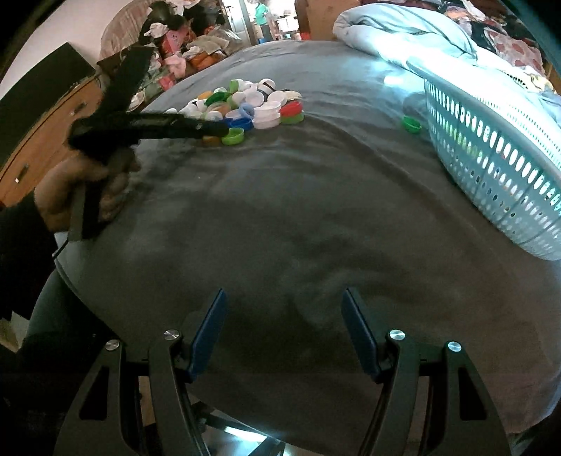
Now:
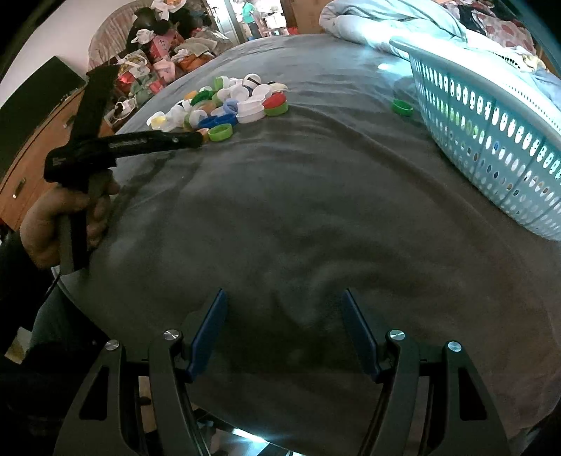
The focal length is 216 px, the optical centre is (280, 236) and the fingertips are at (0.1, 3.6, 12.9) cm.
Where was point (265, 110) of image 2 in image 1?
[281, 118]
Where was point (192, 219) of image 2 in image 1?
[207, 220]
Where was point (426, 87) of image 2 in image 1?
[437, 111]
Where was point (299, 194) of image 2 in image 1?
[315, 204]
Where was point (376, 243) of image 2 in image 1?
[382, 254]
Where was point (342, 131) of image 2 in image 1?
[354, 145]
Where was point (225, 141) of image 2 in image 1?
[238, 146]
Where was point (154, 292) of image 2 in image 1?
[162, 288]
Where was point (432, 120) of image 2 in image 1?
[439, 141]
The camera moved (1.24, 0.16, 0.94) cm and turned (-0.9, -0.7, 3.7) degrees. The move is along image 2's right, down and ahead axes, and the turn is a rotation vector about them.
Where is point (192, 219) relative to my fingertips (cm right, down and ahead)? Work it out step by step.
Match in image 1: (207, 220)
Lens distortion: too large to triangulate
Depth by eye ≈ 16.9 cm
Right of the camera ≈ -7.4 cm
Down from the camera ≈ -1.4 cm
From the fingertips = (right, down, depth) − fingertips = (-7.4, -1.4, 16.9) − (0.1, 3.6, 12.9) = (-7.5, -5.0, 4.0) cm
Would the fingertips close on that exact spot? no
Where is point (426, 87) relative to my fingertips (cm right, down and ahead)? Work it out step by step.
Match in image 1: (437, 111)
Lens distortion: too large to triangulate
Depth by eye ≈ 12.3 cm
Right of the camera ≈ 12.9 cm
Down from the camera ≈ -13.2 cm
From the fingertips = (right, down, depth) − fingertips = (12.9, -13.2, 12.3) − (0.1, 3.6, 12.9) = (12.8, -16.8, -0.6) cm
Would the fingertips close on that exact spot? no
